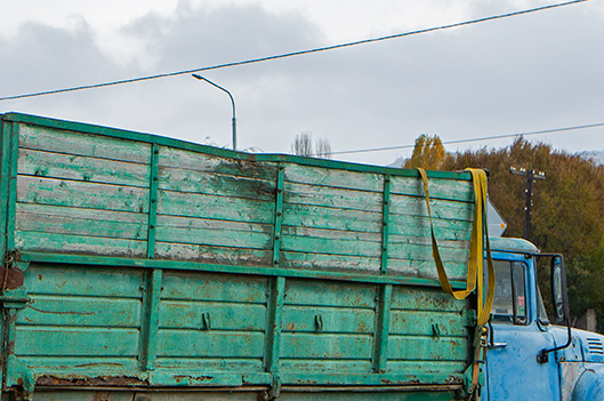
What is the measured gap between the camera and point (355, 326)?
7586 mm

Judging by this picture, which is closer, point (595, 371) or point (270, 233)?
point (270, 233)

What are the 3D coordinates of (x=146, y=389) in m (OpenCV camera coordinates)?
(-0.83, 1.01, 6.49)

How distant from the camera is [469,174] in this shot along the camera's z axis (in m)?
8.42

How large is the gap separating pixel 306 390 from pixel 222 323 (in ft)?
2.66

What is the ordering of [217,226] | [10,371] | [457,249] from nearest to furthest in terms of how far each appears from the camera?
[10,371] → [217,226] → [457,249]

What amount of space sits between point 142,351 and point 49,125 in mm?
1302

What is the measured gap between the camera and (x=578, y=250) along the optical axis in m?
52.0

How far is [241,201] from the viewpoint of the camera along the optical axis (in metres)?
7.02

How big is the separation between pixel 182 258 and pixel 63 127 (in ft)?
3.33

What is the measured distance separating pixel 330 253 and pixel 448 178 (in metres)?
1.20

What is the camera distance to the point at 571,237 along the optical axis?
2049 inches

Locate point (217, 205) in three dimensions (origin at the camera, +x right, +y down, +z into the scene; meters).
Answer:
(-0.48, 0.03, 6.90)

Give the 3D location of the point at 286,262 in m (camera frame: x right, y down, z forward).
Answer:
(-0.09, 0.36, 7.20)

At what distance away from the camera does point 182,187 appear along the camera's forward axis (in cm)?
674

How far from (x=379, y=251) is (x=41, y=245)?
8.13 feet

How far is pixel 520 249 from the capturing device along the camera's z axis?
8.92 meters

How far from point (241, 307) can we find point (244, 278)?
17 centimetres

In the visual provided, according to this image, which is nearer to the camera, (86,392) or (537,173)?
(86,392)

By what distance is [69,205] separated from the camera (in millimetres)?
6171

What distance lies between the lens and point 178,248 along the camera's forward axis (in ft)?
21.9

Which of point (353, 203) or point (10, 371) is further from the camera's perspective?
point (353, 203)

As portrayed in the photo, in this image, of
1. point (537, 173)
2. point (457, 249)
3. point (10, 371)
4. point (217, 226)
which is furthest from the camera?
point (537, 173)
